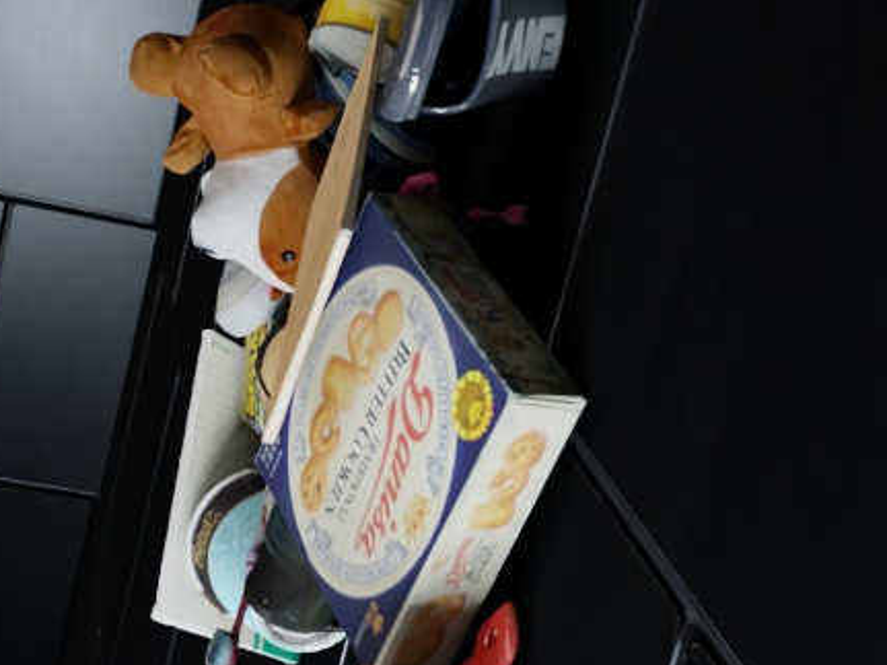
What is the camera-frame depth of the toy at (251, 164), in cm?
118.5
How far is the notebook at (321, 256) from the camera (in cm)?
101.8
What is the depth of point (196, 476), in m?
1.358
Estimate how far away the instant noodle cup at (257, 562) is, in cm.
125.1
